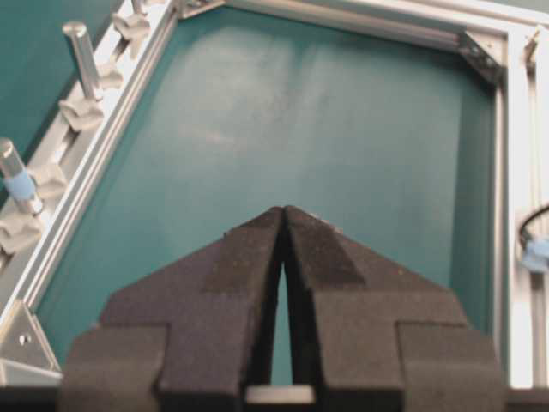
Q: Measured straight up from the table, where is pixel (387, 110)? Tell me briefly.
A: Its height is 0.0 cm.
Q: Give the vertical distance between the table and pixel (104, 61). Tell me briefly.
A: Its height is 2.7 cm.
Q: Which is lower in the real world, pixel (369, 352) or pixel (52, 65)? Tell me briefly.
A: It's pixel (52, 65).
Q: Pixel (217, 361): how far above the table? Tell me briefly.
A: It's 22.5 cm up.
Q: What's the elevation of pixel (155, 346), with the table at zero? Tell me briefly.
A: It's 22.4 cm up.
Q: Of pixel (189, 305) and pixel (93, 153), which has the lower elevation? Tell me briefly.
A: Pixel (93, 153) is lower.
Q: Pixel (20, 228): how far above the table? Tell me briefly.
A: It's 3.2 cm up.
